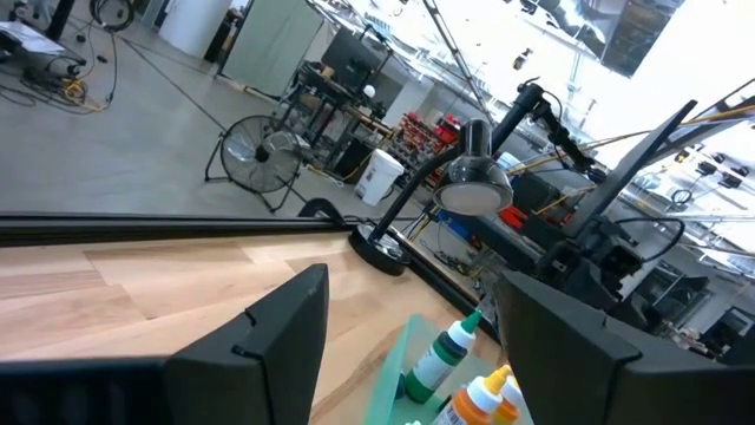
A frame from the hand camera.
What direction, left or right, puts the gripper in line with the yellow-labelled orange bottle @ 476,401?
Right!
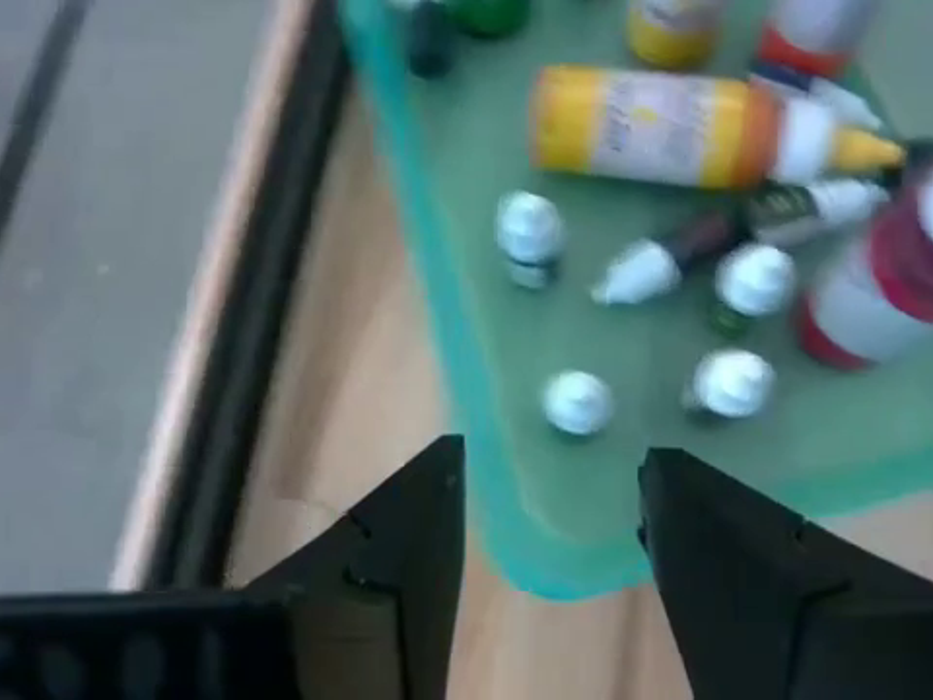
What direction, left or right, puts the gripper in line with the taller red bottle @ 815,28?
Right!
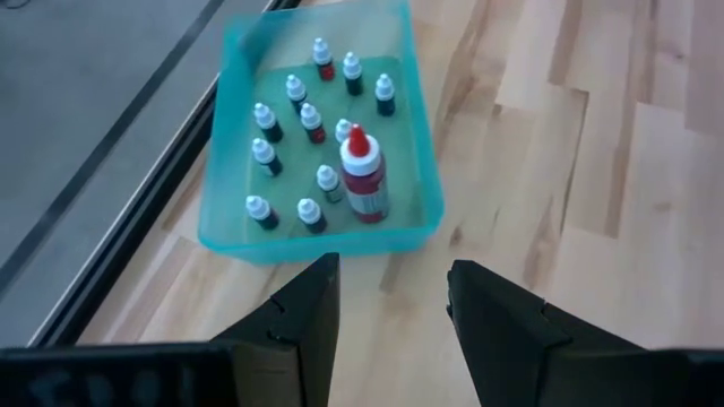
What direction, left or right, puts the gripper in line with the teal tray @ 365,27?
Left!
